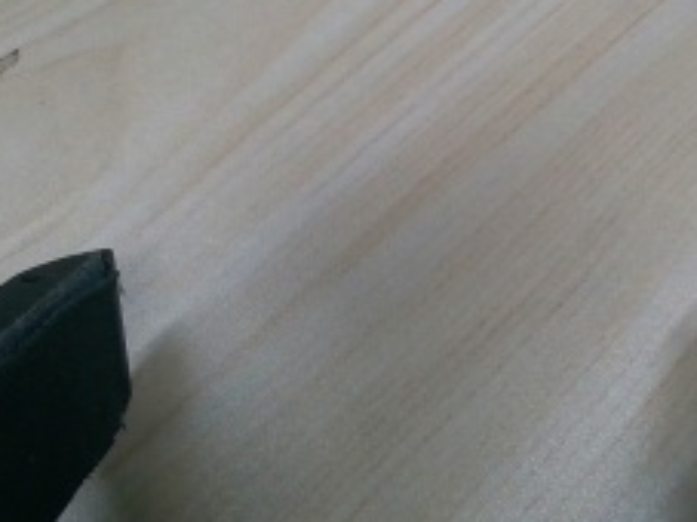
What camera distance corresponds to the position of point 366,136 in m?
0.120

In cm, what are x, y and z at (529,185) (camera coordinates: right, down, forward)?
(3.2, -1.3, 11.4)

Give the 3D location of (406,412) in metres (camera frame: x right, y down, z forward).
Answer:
(0.009, 0.023, 0.100)

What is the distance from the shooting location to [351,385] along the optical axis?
0.335 feet

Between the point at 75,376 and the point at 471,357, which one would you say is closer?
the point at 75,376

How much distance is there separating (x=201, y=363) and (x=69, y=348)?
0.033 m

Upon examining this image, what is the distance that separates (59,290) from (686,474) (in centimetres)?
8.7

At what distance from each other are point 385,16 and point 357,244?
0.165ft

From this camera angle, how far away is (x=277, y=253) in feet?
0.366

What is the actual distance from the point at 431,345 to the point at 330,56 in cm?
6.0

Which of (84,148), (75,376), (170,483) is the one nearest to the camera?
(75,376)

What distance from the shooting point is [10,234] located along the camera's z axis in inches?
4.53

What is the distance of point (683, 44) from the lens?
0.125 metres

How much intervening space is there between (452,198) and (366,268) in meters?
0.020

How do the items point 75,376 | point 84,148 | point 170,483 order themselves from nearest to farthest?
point 75,376 → point 170,483 → point 84,148

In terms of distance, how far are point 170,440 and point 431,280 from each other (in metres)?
0.046

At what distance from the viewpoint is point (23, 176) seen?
120mm

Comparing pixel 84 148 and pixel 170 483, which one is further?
pixel 84 148

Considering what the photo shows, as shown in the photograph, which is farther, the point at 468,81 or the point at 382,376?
the point at 468,81

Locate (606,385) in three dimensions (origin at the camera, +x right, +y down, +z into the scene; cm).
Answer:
(3.9, 1.9, 10.0)

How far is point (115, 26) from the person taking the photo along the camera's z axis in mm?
133

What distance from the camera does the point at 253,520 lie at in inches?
3.76

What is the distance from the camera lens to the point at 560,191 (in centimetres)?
11.3
